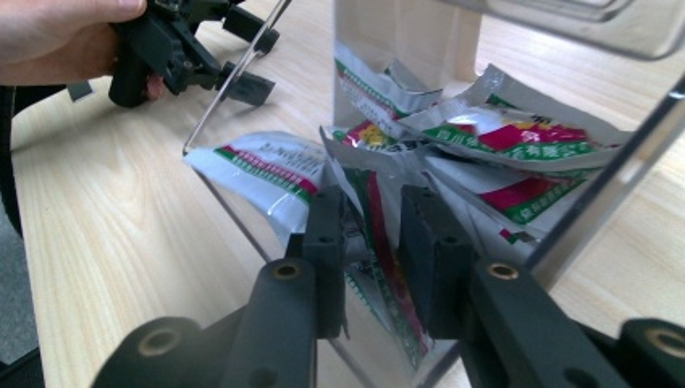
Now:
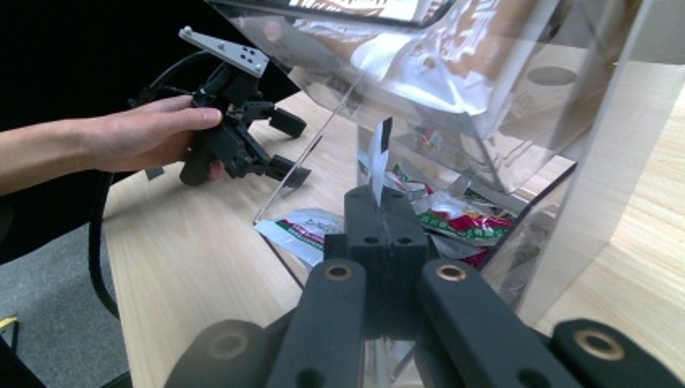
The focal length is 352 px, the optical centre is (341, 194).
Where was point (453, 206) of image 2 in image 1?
[480, 115]
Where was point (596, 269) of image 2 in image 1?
[643, 206]
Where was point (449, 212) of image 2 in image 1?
[477, 124]
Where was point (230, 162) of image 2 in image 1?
[164, 70]
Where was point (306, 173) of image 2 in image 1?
[268, 87]
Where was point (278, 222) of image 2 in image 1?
[219, 149]
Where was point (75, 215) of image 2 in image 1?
hidden
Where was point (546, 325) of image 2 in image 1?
[580, 279]
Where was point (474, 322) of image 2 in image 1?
on the gripper
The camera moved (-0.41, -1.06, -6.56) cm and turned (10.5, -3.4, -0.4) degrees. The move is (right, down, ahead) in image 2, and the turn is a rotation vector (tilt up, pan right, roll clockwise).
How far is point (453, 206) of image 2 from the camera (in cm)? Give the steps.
Same point in image 1: (480, 115)
Lens distortion: small
Corrected for the turn = (480, 115) rotated by (-10.5, 3.4, 0.4) degrees = (501, 181)
Parallax in x = 501 − 453 = 48 px
Pixels from centre = 501 − 341 = 160 px
Depth = (focal length × move right − pixels from centre × move ahead) / parallax = (352 × (-0.41) − 160 × (-6.56)) / 48 = (-144.32 − (-1049.6)) / 48 = 905.28 / 48 = 18.9 cm
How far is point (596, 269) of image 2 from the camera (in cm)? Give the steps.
Same point in image 1: (643, 206)
Lens distortion: small
Corrected for the turn = (643, 206) rotated by (-10.5, 3.4, 0.4) degrees = (689, 277)
Parallax in x = 689 − 596 = 93 px
Pixels from centre = 689 − 341 = 348 px
Depth = (focal length × move right − pixels from centre × move ahead) / parallax = (352 × (-0.41) − 348 × (-6.56)) / 93 = (-144.32 − (-2282.88)) / 93 = 2138.56 / 93 = 23.0 cm
